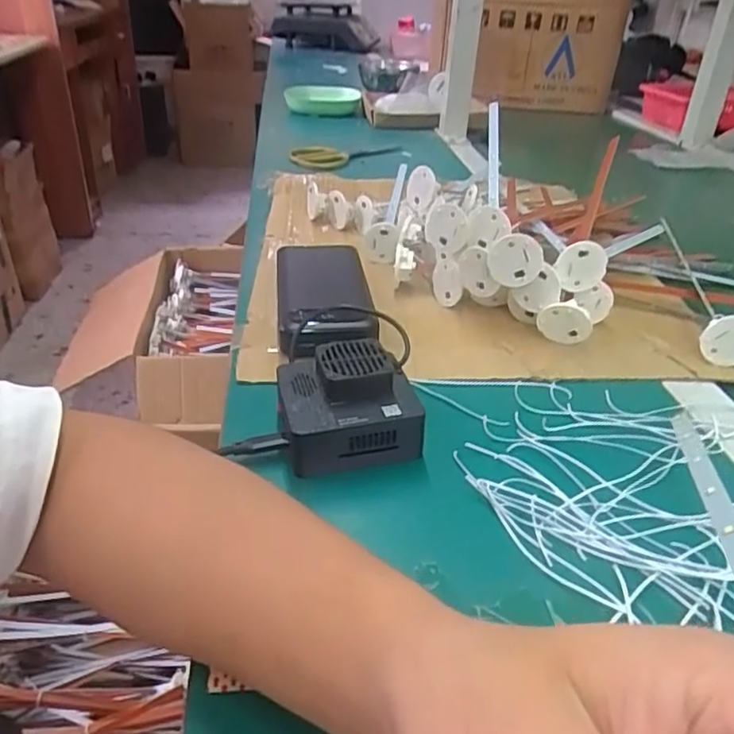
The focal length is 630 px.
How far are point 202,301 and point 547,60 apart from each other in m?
1.00

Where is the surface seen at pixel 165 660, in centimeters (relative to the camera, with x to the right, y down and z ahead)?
(-29.1, 42.4, 91.1)

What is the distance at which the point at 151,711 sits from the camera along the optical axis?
2.529ft

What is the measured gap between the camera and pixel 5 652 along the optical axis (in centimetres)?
93.4

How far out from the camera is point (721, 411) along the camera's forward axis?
1.352 ft

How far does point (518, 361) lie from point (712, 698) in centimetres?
35.1

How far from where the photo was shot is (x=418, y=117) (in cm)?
116.6

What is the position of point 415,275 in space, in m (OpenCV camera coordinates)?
(0.044, -0.082, 0.564)

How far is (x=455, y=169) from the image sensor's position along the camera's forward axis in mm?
916

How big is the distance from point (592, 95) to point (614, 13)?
0.584ft

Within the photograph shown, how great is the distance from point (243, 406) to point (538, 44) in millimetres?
1365

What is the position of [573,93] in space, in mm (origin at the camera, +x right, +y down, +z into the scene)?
(498, -661, 1524)

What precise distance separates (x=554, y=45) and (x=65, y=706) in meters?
1.60

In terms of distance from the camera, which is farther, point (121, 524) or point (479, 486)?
point (479, 486)

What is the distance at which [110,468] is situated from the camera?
0.871 ft

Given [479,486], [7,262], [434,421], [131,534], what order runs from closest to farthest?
[131,534], [479,486], [434,421], [7,262]

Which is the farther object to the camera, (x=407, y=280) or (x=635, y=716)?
(x=407, y=280)

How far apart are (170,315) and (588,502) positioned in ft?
4.03

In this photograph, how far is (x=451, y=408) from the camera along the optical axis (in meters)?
0.40

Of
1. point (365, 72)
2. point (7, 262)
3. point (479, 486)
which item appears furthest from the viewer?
point (7, 262)

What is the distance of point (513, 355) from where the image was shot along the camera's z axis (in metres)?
0.47

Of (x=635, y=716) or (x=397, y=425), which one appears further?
(x=397, y=425)

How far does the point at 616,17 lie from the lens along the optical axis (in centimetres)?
145.3
